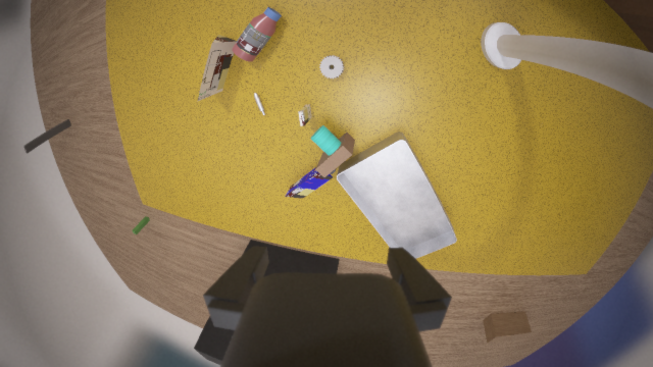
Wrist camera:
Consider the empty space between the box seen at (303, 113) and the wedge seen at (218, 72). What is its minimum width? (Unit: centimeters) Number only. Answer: 18.5
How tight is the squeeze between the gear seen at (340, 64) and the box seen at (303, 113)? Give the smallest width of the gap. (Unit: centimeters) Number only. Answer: 6.6
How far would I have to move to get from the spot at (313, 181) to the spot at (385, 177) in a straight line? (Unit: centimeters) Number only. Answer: 15.5
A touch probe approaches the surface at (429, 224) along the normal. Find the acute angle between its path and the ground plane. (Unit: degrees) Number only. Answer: 90
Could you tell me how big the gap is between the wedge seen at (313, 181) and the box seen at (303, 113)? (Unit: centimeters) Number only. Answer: 10.6
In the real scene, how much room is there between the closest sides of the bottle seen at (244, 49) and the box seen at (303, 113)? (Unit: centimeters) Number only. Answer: 13.4
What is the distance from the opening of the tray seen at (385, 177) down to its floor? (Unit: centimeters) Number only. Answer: 4.3
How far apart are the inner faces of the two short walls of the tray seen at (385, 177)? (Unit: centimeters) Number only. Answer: 30.2
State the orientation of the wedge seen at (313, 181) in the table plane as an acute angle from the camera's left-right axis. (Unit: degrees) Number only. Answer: 42
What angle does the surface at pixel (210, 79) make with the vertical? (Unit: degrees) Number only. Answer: 0
